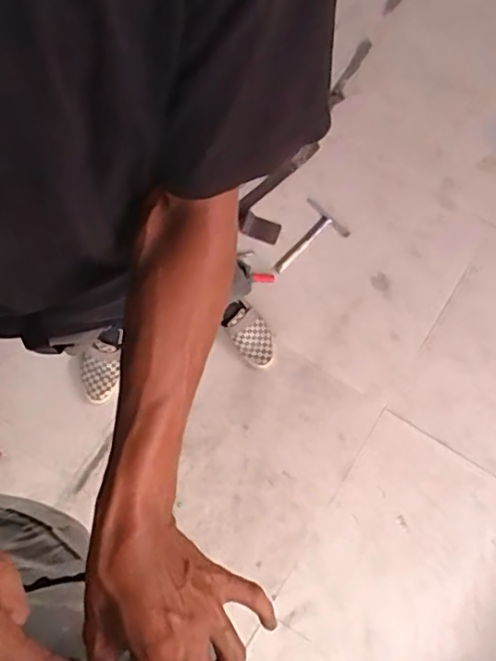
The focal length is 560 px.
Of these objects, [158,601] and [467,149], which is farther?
[467,149]

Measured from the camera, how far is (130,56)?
255 millimetres

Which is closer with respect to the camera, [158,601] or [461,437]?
[158,601]

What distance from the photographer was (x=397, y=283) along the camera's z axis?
4.758 ft

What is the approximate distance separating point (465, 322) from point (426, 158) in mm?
457

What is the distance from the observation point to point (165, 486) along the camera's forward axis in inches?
15.80

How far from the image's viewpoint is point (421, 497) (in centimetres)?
139.1

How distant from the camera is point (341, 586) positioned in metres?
1.355

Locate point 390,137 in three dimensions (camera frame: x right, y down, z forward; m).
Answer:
(0.398, -0.538, 1.537)

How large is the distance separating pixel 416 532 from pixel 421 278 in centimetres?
64.0

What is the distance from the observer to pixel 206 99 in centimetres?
30.6

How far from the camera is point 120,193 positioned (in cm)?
36.8

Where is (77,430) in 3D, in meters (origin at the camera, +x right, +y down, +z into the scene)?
(-0.427, 0.249, 1.418)

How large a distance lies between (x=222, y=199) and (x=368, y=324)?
1107 millimetres

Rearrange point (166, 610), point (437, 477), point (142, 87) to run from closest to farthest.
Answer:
point (142, 87)
point (166, 610)
point (437, 477)

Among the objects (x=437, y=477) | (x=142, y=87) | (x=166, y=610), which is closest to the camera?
(x=142, y=87)

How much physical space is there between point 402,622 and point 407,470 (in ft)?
1.162

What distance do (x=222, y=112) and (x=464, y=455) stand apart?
4.197 feet

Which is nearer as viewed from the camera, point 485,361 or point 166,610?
point 166,610

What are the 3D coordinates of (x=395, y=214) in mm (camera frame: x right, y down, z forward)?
(400, -316, 1504)

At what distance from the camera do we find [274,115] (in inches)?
13.64

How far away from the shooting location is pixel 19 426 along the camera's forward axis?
1.404 m

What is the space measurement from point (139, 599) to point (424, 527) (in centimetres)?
118.4
